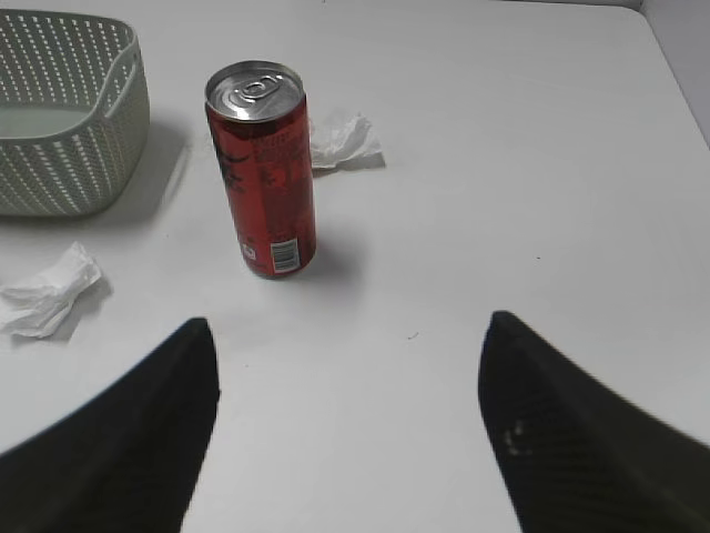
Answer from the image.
Looking at the image, does the basket near (52, 158) sit to the right of the end effector? True or false? False
What forward advance puts the fingertips level with the basket near (52, 158)? 0.258 m
